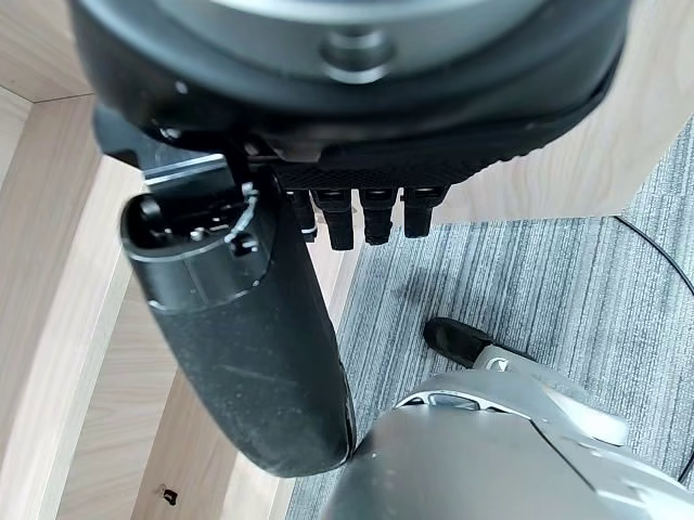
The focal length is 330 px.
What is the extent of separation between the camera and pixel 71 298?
0.328 meters

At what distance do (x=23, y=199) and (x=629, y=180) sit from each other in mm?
727

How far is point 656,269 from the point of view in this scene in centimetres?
49.0

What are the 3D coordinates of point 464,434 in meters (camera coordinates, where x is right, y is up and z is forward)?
(0.041, -0.056, 0.111)

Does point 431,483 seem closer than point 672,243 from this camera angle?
Yes

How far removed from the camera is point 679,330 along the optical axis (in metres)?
0.468

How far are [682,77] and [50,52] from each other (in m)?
0.504

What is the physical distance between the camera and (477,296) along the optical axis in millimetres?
584

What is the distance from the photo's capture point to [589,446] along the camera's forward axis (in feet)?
0.359

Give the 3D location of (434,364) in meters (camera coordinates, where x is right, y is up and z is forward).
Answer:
(0.162, -0.171, 0.595)

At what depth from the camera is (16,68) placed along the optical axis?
1.111 ft

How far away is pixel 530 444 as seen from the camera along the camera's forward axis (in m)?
0.108

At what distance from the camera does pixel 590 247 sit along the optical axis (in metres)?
0.529

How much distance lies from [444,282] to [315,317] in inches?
22.72

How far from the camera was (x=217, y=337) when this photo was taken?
6.1 cm

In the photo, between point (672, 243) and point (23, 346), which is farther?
point (672, 243)

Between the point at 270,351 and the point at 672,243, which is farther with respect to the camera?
the point at 672,243

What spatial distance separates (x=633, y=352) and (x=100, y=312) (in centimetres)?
67.8

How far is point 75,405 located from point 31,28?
320mm

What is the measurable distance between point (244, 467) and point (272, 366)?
0.653 metres

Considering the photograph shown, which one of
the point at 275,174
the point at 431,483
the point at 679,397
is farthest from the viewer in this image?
the point at 679,397

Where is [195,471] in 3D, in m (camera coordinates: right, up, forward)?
(-0.283, -0.388, 0.638)

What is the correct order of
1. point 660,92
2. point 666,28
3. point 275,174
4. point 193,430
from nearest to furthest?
point 275,174 < point 666,28 < point 660,92 < point 193,430
